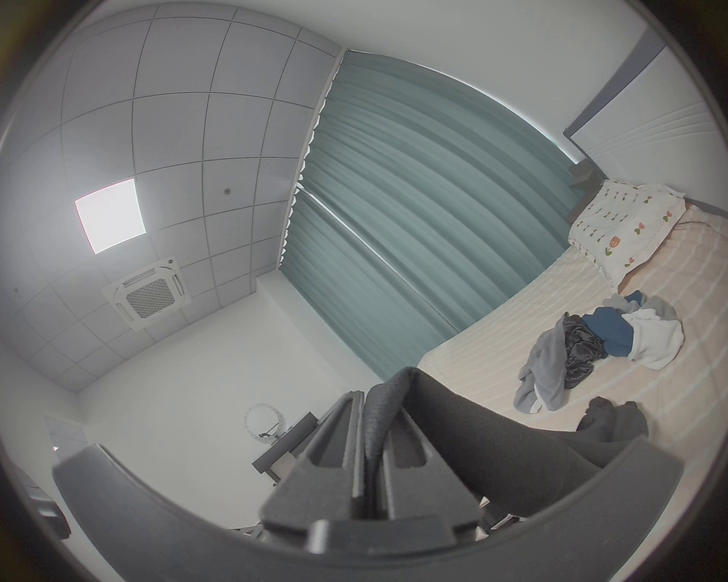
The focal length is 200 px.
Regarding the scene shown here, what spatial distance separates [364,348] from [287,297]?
152.3cm

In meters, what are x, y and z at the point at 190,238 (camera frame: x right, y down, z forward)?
(-1.876, -0.576, 1.652)

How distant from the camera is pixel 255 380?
2.502m

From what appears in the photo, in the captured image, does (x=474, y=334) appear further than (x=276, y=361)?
No

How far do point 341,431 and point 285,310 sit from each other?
3.211 meters

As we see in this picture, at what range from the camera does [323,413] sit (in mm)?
2544

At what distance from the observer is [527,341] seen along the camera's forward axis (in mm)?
672

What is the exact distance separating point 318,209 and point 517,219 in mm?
2072

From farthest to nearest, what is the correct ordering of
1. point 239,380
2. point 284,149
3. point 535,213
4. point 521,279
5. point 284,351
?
point 284,351 > point 239,380 > point 284,149 > point 521,279 > point 535,213

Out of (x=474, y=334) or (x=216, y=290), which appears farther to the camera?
(x=216, y=290)

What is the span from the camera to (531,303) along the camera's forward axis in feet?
2.782

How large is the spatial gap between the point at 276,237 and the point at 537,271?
3189 millimetres

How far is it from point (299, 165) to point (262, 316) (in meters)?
2.405

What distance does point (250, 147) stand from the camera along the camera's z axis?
4.892 feet

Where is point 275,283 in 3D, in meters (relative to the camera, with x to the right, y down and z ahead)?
(-1.511, -0.132, 3.205)

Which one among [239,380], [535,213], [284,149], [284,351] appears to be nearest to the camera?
[535,213]

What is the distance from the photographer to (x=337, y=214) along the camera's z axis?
2125 mm

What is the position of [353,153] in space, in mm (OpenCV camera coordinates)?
(-99, -1359, 1693)

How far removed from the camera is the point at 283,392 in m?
2.558

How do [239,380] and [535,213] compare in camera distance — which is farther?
[239,380]

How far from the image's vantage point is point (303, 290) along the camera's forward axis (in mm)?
3195

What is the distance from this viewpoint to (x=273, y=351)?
2.849m

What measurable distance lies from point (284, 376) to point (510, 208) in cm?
332.3
